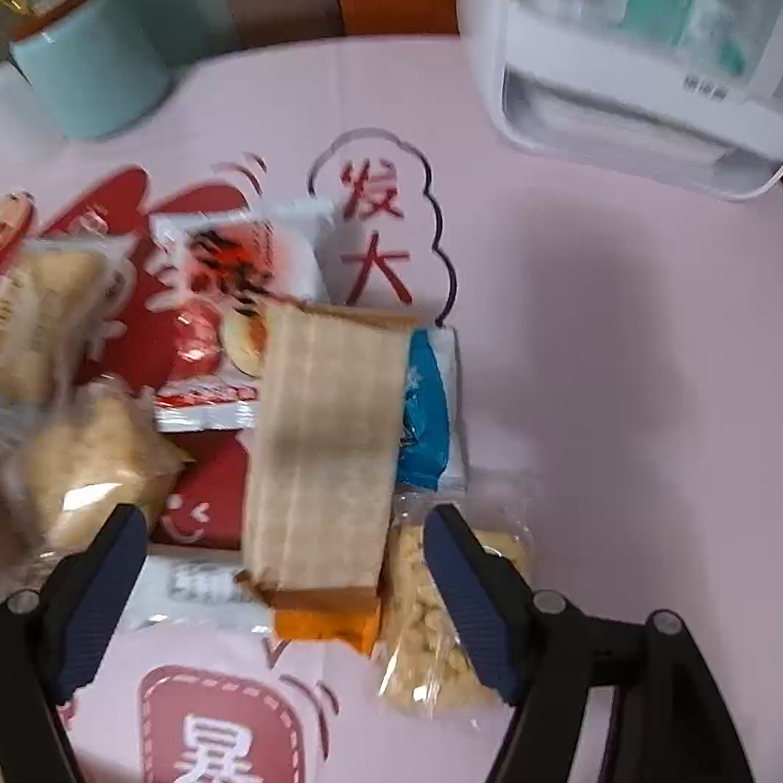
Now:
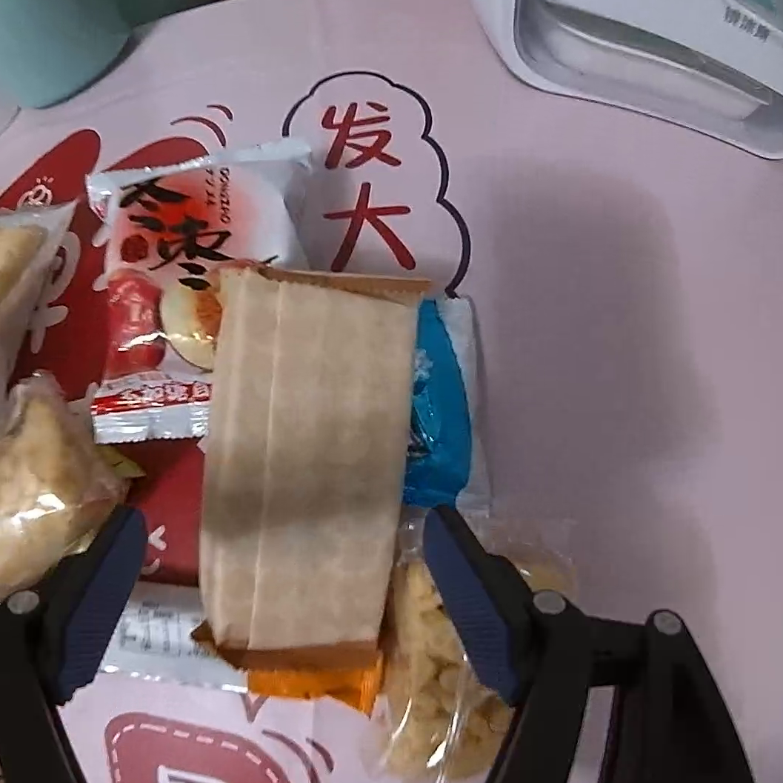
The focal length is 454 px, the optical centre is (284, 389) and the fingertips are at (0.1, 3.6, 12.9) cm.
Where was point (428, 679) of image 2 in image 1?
[416, 619]
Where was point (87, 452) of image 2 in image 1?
[152, 438]
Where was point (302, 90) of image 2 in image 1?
[324, 145]
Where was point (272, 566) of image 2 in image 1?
[300, 521]
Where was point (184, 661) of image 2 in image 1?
[222, 607]
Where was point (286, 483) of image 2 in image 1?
[312, 461]
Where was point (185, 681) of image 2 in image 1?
[222, 624]
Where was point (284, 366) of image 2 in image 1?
[313, 377]
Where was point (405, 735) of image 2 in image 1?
[398, 667]
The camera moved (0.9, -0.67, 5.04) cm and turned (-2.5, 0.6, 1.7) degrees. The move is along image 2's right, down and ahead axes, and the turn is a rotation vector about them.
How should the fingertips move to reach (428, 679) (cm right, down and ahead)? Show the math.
In image 1: (416, 619)
Lens distortion: too large to triangulate
Estimated depth: about 11.5 cm
Right of the camera: about 4.5 cm
Down from the camera: about 9.0 cm
From the fingertips = (right, down, depth) - fingertips = (4.5, 9.0, 11.5) - (0.1, 3.6, 12.9) = (4.4, 5.4, -1.4) cm
Would the fingertips close on that exact spot? no
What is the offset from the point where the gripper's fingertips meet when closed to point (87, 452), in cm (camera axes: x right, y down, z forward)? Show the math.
In image 1: (152, 438)
Lens distortion: too large to triangulate
Estimated depth: about 15.0 cm
Right of the camera: about -7.1 cm
Down from the camera: about 2.2 cm
From the fingertips = (right, down, depth) - fingertips = (-7.1, 2.2, 15.0) - (0.1, 3.6, 12.9) = (-7.2, -1.4, 2.1) cm
Would the fingertips close on that exact spot? no
